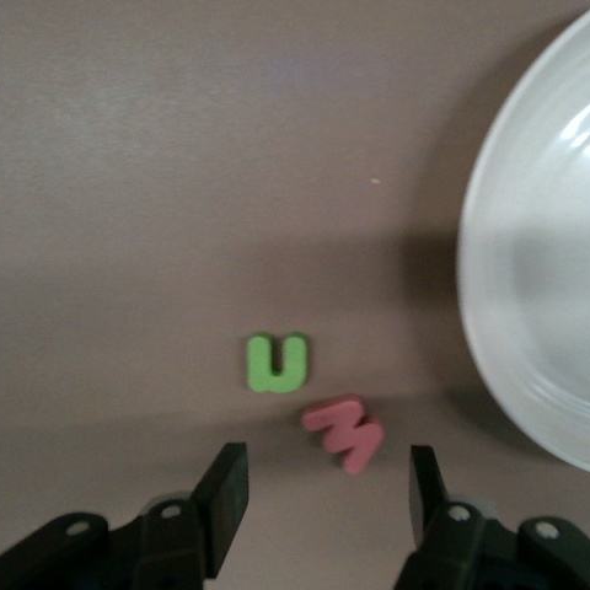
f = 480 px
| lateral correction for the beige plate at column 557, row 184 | Right. |
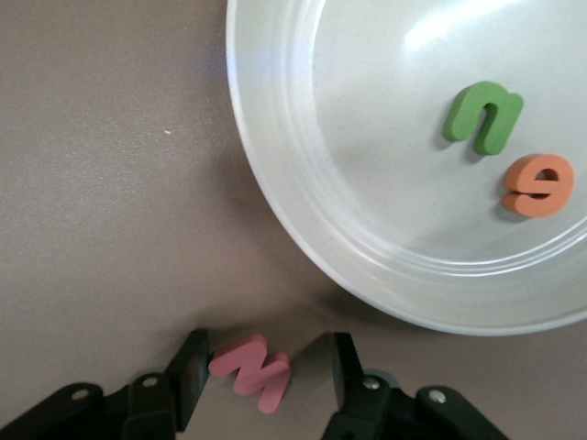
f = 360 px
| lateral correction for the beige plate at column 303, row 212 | Right. |
